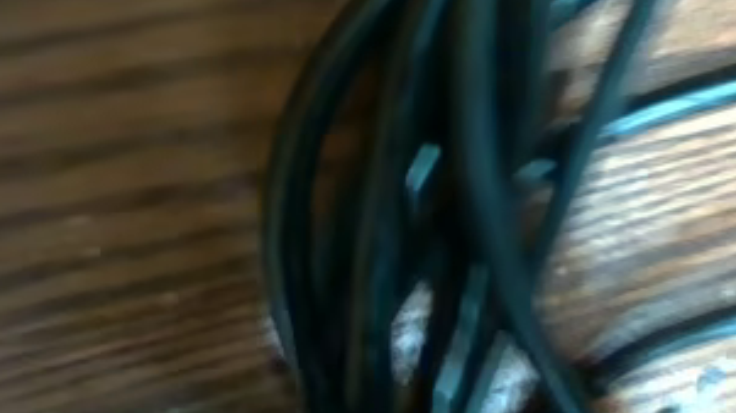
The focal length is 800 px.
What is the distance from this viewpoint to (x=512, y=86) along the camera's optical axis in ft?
0.282

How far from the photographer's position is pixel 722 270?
0.103m

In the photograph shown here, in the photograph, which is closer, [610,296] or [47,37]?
[47,37]

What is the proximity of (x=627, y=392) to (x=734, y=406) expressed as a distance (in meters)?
0.019

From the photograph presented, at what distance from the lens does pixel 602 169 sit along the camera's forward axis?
3.74 inches

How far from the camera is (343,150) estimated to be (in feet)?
0.294

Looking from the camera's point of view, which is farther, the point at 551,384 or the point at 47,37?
the point at 551,384

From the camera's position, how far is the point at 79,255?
9.0 cm

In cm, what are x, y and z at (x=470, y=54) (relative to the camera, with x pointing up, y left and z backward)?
(1.6, -1.1, -8.3)

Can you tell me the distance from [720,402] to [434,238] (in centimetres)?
5.4

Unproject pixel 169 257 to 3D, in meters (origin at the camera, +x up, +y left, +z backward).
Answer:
(-0.006, 0.021, -0.092)

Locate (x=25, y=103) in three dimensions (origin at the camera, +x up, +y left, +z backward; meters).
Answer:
(0.010, 0.033, -0.084)

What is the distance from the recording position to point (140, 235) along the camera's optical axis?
9.0 cm

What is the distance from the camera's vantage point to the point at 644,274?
4.00 inches

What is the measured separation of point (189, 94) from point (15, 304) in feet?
0.098

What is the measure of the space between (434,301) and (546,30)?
0.035 meters

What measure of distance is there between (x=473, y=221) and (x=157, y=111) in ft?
0.117

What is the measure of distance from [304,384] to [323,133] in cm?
3.1

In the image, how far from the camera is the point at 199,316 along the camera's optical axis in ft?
0.312

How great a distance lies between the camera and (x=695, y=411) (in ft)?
0.367
